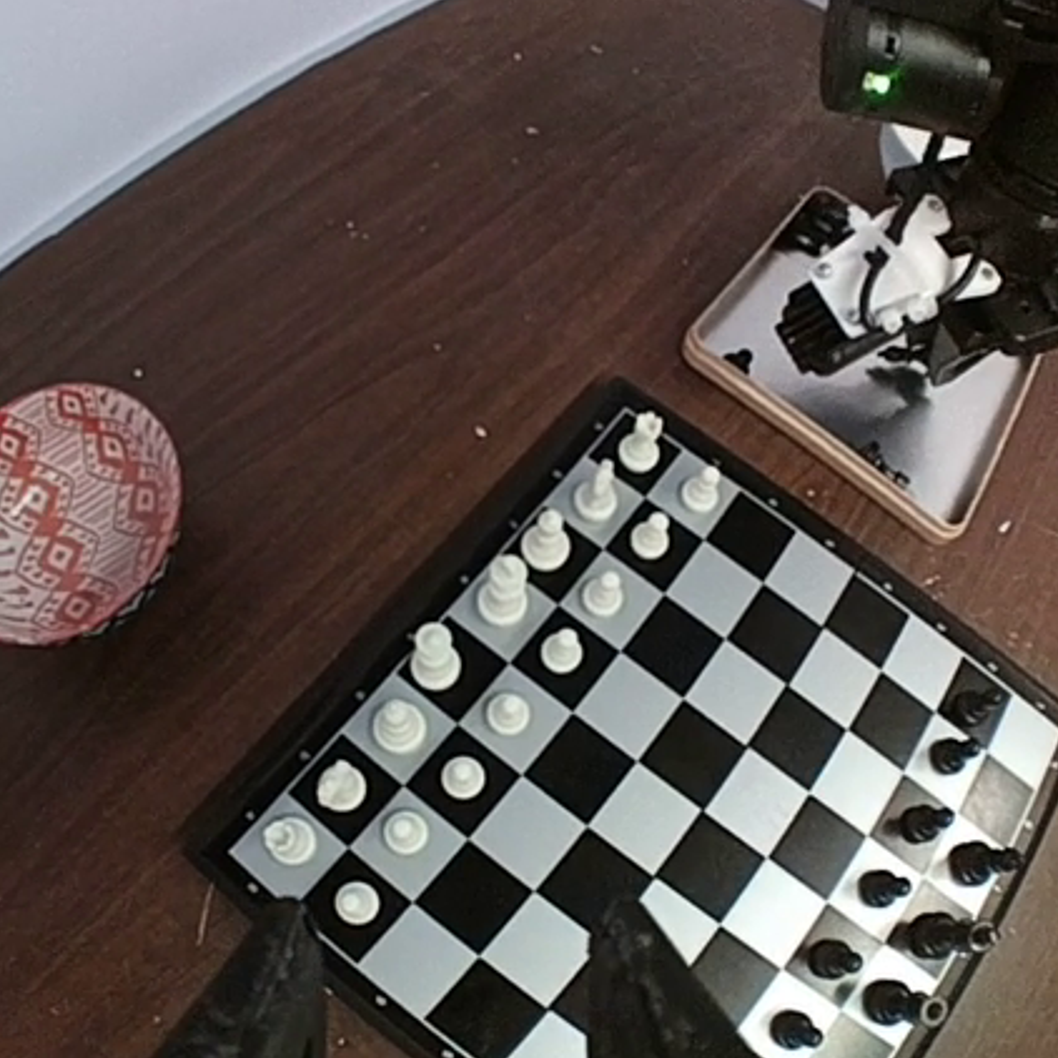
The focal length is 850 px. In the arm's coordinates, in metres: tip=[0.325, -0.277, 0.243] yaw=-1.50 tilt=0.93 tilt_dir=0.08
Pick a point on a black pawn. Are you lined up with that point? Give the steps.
Black pawn: pixel (793, 1029)
Going straight down, the gripper lands at: (463, 933)
Offset right in the picture ~ 0.122 m
Offset up in the picture ~ -0.046 m
Picture right, in the arm's axes = (cos(yaw), sin(yaw)) = (cos(-1.50), sin(-1.50)) = (0.071, -0.997)
Picture up, in the arm's axes = (-sin(yaw), cos(yaw)) = (0.997, 0.071)
Move = offset right * picture right + offset up * picture up = 0.122 * (0.071, -0.997) + (-0.046) * (0.997, 0.071) = (-0.037, -0.125) m
New position = tip + move = (0.325, -0.277) + (-0.037, -0.125) = (0.288, -0.402) m
Length of the move = sqrt((-0.037)**2 + (-0.125)**2) = 0.130 m
Lined up (within 0.02 m)? 0.130 >= 0.02, so no
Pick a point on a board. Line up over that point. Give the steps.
Board: pixel (728, 758)
Going straight down, the gripper lands at: (463, 933)
Offset right in the picture ~ 0.103 m
Offset up in the picture ~ 0.064 m
Picture right, in the arm's axes = (cos(yaw), sin(yaw)) = (cos(-1.50), sin(-1.50)) = (0.071, -0.997)
Picture up, in the arm's axes = (-sin(yaw), cos(yaw)) = (0.997, 0.071)
Move = offset right * picture right + offset up * picture up = 0.103 * (0.071, -0.997) + 0.064 * (0.997, 0.071) = (0.071, -0.098) m
New position = tip + move = (0.325, -0.277) + (0.071, -0.098) = (0.396, -0.375) m
Length of the move = sqrt(0.071**2 + (-0.098)**2) = 0.121 m
Lined up to begin with (within 0.02 m)? 0.121 >= 0.02, so no
